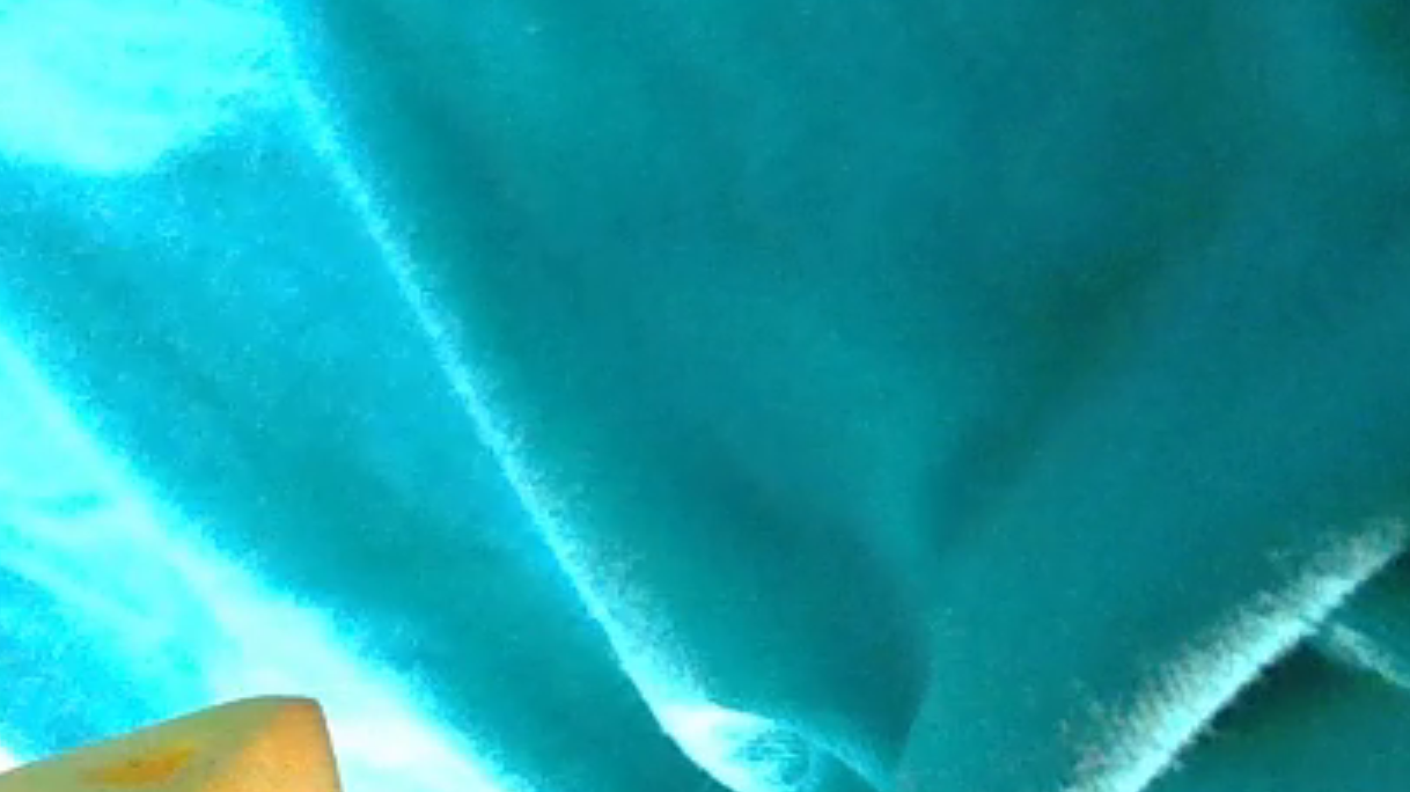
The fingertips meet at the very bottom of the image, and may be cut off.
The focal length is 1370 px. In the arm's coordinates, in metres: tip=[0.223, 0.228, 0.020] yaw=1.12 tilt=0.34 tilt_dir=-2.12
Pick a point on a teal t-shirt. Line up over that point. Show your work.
Teal t-shirt: at (925, 158)
Going straight down, the gripper lands at: (824, 765)
Offset right in the picture: about 0.003 m
Offset up in the picture: about 0.042 m
Picture right, in the arm's axes = (cos(yaw), sin(yaw)) = (cos(1.12), sin(1.12)) = (0.436, 0.900)
Picture up, in the arm's axes = (-sin(yaw), cos(yaw)) = (-0.900, 0.436)
Move = offset right * picture right + offset up * picture up = 0.003 * (0.436, 0.900) + 0.042 * (-0.900, 0.436) = (-0.036, 0.021) m
Goal = tip + move = (0.223, 0.228) + (-0.036, 0.021) = (0.187, 0.249) m
Distance to move = sqrt((-0.036)^2 + 0.021^2) = 0.042 m
Lined up already (within 0.02 m)? 0.042 >= 0.02, so no
